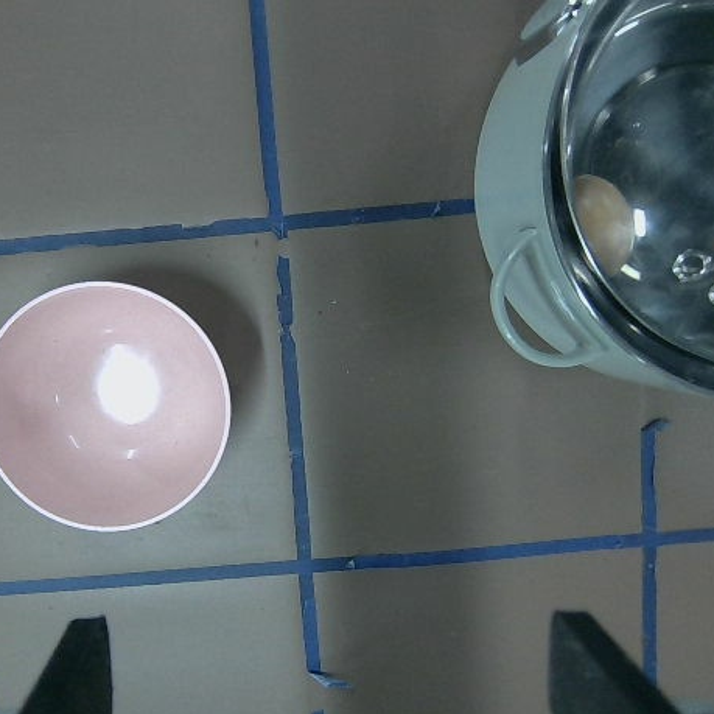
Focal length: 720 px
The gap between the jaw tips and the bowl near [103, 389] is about 0.350m.
